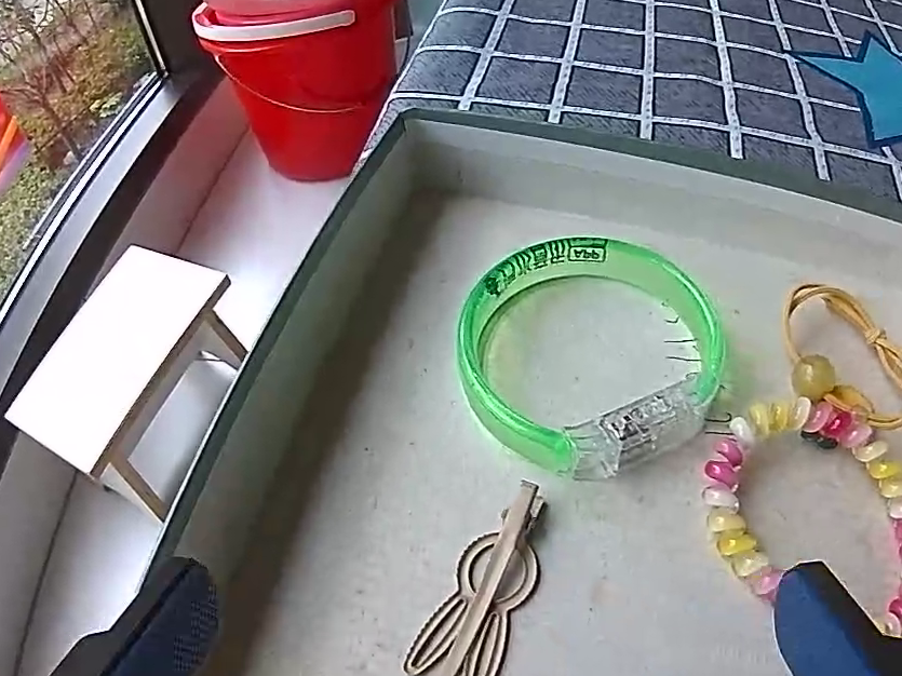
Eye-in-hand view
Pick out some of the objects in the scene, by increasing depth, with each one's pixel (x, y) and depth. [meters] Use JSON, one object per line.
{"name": "green plastic bracelet", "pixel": [613, 442], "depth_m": 0.166}
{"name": "small white stool", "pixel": [132, 339], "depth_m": 0.681}

